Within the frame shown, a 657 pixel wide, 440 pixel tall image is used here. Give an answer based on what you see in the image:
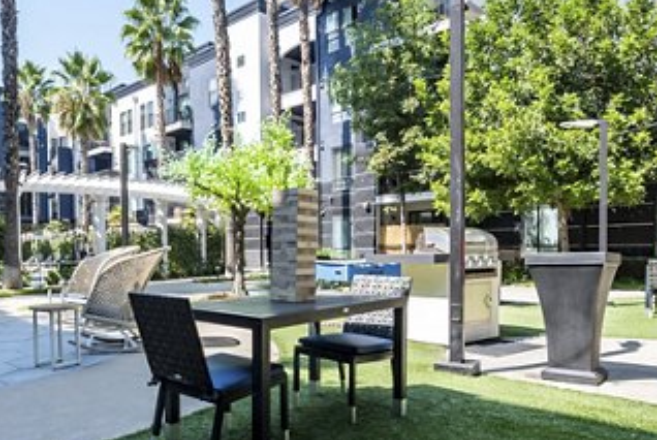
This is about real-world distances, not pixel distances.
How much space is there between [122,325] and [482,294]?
4.34 meters

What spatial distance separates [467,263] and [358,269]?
7.63 metres

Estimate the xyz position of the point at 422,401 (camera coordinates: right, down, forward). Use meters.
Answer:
(0.72, 1.44, 5.01)

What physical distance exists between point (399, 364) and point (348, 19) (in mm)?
23098

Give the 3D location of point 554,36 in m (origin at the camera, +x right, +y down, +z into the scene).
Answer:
(5.46, -4.53, 16.19)

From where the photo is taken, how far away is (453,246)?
6.28 metres

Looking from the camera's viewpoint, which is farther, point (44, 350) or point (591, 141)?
point (591, 141)

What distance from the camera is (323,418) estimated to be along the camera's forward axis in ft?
14.7

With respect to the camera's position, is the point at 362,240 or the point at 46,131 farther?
the point at 46,131

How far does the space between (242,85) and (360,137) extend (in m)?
8.02

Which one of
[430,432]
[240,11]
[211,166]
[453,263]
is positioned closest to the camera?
[430,432]

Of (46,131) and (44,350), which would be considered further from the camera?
(46,131)

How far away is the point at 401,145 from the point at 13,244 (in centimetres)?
1237

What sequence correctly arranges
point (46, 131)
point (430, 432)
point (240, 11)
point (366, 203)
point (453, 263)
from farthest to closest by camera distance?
point (46, 131) > point (240, 11) > point (366, 203) > point (453, 263) > point (430, 432)

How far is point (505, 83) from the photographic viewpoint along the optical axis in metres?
16.8

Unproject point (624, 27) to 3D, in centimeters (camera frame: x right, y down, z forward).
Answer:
(712, -470, 1631)

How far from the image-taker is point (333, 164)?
2667 cm

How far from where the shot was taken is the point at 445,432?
4.20 meters

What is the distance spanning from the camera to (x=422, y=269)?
8630 mm

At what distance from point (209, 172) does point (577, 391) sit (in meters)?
10.1

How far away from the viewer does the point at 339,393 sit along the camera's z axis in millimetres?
5202

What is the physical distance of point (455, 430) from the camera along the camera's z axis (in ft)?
14.0

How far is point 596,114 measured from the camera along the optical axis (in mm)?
16302
